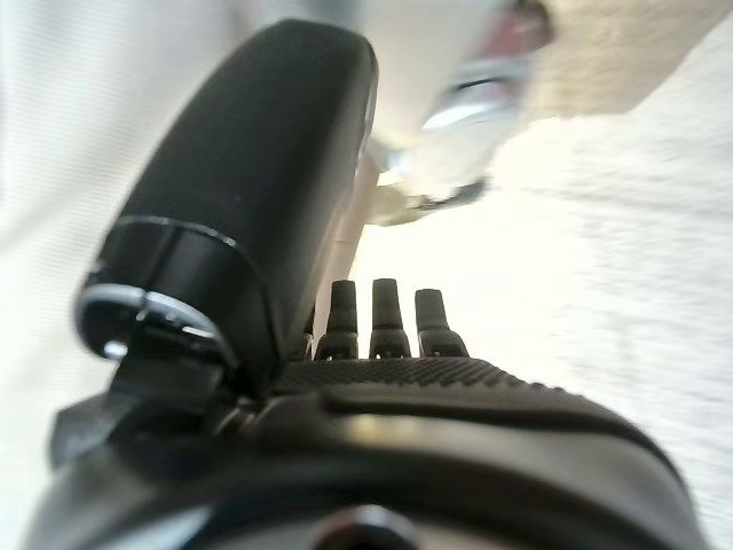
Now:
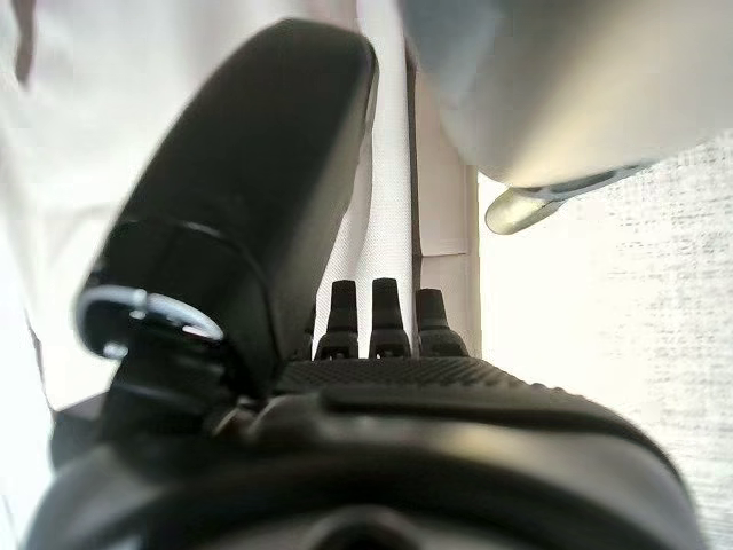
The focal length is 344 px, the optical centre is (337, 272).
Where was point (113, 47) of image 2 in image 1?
out of view
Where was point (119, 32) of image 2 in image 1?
out of view
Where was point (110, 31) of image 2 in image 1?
out of view
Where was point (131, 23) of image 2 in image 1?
out of view
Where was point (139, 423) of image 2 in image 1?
on the gripper
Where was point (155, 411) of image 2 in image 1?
on the gripper
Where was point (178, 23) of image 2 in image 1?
out of view
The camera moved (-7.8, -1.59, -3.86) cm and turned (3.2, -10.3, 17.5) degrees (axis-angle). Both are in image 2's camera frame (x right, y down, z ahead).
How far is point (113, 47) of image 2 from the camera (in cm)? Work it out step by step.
Match in image 1: out of view, so can't triangulate
Estimated depth ~ 35.7 cm
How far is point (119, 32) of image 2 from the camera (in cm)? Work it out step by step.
Match in image 1: out of view, so can't triangulate
Estimated depth ~ 35.4 cm
